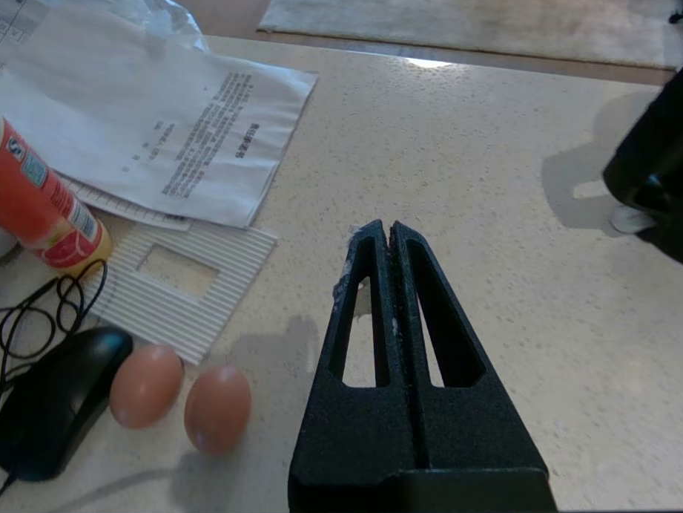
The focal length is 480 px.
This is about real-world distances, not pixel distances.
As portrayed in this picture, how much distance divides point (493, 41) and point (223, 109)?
1.55 meters

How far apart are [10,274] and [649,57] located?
1.98 m

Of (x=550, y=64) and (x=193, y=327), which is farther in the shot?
(x=550, y=64)

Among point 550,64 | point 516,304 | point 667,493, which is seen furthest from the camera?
point 550,64

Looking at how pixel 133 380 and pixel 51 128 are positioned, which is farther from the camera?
pixel 51 128

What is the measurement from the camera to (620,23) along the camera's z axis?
1.76m

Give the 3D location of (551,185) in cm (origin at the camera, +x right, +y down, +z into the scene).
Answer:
(18.7, -6.3, 43.1)

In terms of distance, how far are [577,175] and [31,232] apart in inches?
17.74

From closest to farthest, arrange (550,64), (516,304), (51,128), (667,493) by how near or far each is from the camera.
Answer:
1. (667,493)
2. (516,304)
3. (51,128)
4. (550,64)

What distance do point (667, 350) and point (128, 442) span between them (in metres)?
0.40

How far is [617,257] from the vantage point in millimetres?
392

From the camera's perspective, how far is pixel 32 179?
1.115 ft

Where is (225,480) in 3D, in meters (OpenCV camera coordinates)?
(-0.080, 0.155, 0.335)

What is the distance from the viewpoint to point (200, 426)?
0.32 m

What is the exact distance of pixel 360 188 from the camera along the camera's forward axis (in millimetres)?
444

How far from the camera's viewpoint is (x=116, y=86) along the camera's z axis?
0.50m

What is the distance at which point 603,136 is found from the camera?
17.87 inches

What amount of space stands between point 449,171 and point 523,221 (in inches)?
3.21

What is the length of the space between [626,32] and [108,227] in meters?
1.96

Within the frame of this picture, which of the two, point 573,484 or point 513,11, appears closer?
point 573,484

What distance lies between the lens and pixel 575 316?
0.37 m

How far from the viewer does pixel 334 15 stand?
1892mm

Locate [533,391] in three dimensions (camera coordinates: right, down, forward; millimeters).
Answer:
(138, 97, 346)
